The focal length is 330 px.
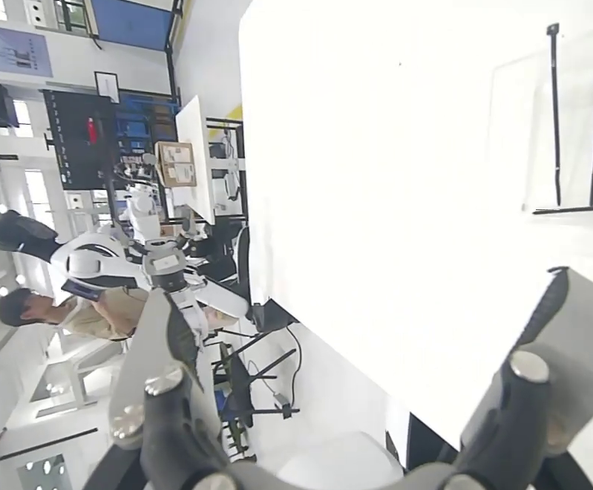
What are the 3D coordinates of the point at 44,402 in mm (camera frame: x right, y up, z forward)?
(-2810, -1861, 4435)

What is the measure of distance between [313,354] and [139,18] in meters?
4.091

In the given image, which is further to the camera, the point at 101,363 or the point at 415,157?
the point at 101,363

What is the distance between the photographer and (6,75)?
4319 mm

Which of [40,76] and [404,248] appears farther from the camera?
[40,76]

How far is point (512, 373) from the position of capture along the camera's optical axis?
0.216 ft

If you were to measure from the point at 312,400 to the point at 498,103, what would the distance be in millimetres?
2357

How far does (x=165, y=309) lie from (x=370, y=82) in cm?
35.1

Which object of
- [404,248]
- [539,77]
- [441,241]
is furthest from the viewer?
[404,248]

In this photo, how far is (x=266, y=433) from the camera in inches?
136.96

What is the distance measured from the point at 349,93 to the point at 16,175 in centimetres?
544.2

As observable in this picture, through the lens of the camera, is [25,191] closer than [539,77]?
No

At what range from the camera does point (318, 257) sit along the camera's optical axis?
55.7cm

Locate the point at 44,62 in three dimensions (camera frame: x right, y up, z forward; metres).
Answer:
(-2.600, 1.937, 4.414)

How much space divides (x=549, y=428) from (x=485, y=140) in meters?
0.234

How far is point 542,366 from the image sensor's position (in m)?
0.065

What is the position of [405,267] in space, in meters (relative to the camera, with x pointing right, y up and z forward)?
(0.122, -0.026, 0.348)

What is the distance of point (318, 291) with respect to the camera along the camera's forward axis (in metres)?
0.575

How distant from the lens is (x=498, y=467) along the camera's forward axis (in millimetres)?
54

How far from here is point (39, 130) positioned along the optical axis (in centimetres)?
477.2

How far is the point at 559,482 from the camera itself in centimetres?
6.3

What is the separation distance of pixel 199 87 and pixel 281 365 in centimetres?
311.2

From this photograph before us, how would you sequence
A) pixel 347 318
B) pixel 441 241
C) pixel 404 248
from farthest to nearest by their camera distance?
1. pixel 347 318
2. pixel 404 248
3. pixel 441 241
